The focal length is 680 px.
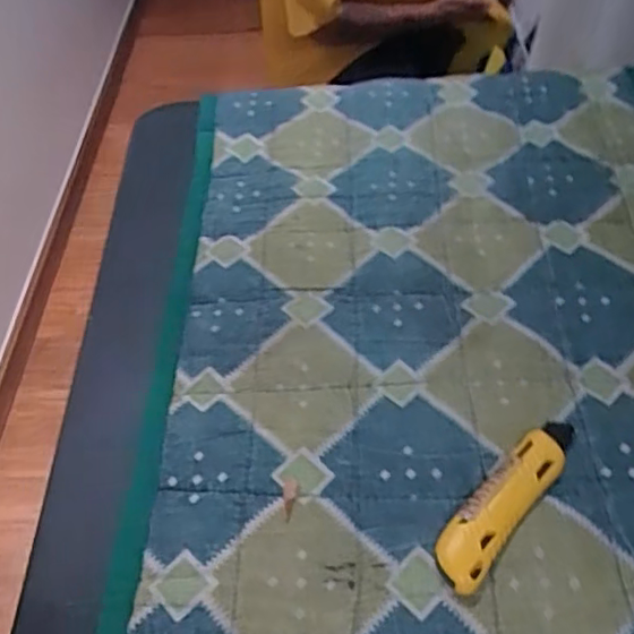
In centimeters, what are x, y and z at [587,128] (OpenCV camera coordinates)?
(27.5, -19.2, 68.9)

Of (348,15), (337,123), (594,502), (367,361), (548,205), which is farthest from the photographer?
(348,15)

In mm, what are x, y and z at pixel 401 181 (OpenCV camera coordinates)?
(83, -133, 663)

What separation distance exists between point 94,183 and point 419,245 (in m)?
1.466

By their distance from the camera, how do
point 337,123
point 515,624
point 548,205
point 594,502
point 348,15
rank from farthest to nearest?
1. point 348,15
2. point 337,123
3. point 548,205
4. point 594,502
5. point 515,624

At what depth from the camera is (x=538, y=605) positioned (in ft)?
1.357

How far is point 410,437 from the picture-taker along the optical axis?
493 millimetres

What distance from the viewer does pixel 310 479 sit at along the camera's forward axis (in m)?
0.478

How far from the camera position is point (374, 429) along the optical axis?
0.500m

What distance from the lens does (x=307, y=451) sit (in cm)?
49.1

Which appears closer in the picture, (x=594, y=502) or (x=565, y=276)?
(x=594, y=502)

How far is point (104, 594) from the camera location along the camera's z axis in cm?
43.6

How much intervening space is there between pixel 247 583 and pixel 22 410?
1.172 m

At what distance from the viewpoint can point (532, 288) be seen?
57.0 centimetres

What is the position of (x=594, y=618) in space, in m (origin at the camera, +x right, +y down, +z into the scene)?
(0.167, 0.181, 0.406)

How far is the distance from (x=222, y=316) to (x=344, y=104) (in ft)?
1.023

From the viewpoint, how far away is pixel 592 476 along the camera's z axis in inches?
18.28

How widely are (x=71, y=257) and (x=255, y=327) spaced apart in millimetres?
1353

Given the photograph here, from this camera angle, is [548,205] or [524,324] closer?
[524,324]

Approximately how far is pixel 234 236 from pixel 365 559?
0.325 meters

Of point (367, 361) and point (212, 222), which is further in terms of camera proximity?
point (212, 222)

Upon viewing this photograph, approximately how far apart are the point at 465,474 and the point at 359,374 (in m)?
0.113

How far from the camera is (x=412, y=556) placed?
434 millimetres
